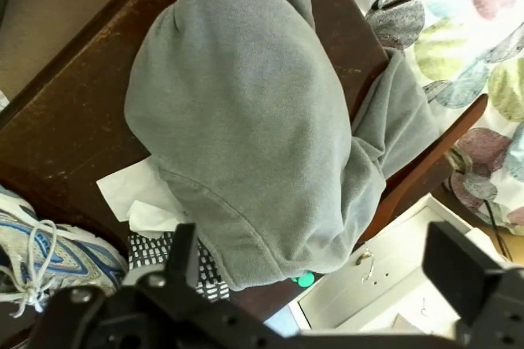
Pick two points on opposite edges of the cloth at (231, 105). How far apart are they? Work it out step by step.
Actual size ≈ 33.9 cm
Endpoints: (145, 38), (373, 215)
Size in the image = √((373 - 145)² + (215 - 38)²) = 289 px
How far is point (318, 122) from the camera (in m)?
0.409
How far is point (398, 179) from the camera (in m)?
0.633
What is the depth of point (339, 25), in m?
0.516
